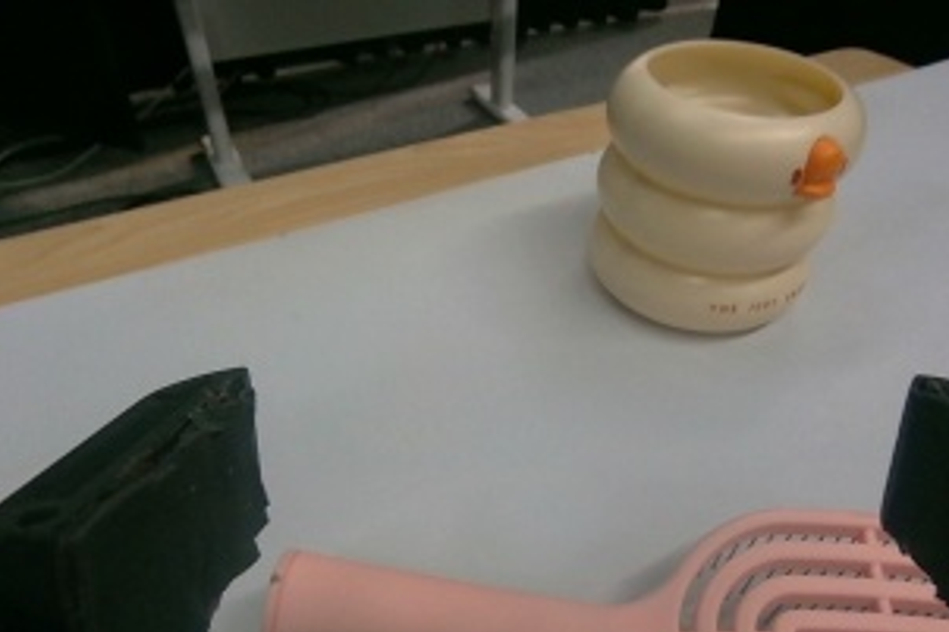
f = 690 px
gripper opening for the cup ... 3.8 inches
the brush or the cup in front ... the brush
